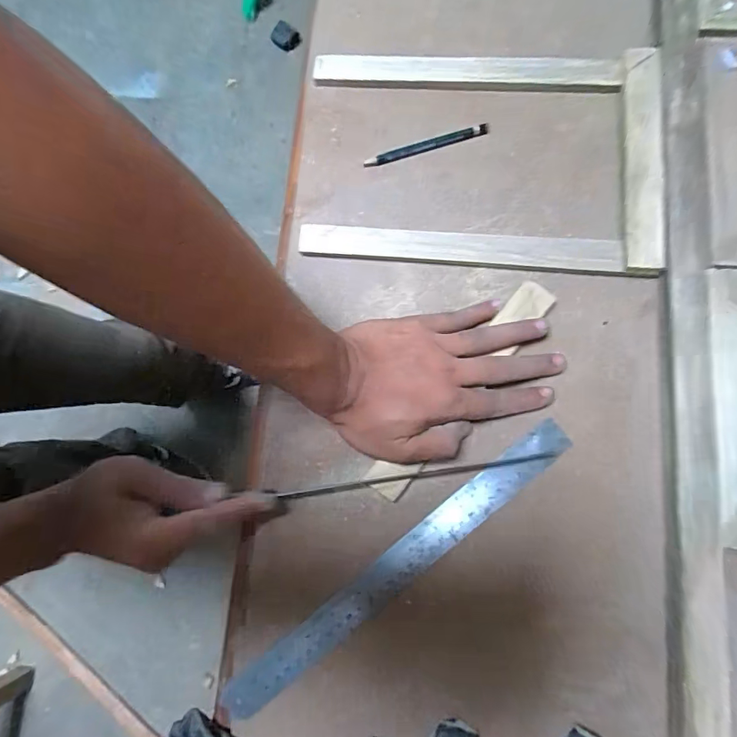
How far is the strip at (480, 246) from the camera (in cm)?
38.4
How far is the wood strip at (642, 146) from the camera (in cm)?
37.6
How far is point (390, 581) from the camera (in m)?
0.349
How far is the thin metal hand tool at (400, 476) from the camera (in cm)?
35.9
